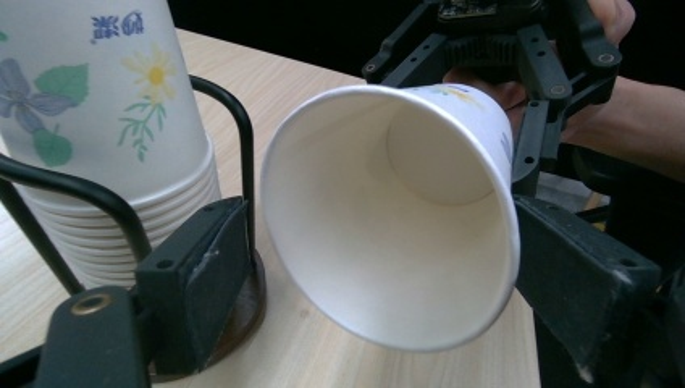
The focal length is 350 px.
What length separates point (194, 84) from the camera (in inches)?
6.35

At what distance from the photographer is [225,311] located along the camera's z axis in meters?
0.08

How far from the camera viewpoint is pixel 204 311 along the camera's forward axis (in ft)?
0.24

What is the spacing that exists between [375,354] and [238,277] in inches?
6.02

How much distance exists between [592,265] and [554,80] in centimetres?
10.5

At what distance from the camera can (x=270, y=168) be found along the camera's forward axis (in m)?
0.10

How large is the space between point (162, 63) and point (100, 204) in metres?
0.05

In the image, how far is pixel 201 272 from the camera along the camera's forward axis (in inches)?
2.78

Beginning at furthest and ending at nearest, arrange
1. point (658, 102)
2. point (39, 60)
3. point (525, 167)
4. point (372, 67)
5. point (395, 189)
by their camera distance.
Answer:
1. point (658, 102)
2. point (372, 67)
3. point (395, 189)
4. point (525, 167)
5. point (39, 60)

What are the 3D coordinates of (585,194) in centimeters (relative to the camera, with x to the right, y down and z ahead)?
(113.0, 0.2, 162.0)

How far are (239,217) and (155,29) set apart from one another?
0.07 meters

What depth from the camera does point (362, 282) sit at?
0.12 metres

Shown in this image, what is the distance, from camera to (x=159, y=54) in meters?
0.11

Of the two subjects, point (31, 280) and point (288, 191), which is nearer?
point (288, 191)

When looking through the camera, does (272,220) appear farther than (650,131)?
No

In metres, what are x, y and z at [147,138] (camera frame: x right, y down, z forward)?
(-0.067, -0.019, 0.120)

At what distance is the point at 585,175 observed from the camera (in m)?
0.35
